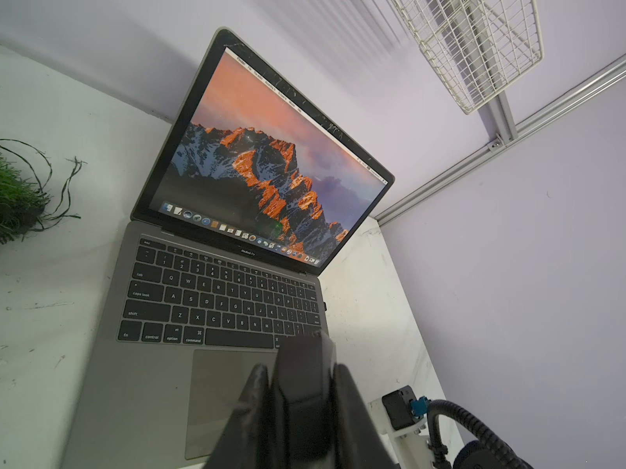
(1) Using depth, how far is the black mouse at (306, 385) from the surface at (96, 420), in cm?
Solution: 22.5 cm
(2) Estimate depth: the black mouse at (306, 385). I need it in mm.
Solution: 76 mm
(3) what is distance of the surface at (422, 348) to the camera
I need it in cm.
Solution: 66.9 cm
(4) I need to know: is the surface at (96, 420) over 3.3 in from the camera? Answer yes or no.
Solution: Yes
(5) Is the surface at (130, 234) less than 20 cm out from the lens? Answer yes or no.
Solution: No
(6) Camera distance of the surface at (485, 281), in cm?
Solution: 67.7 cm
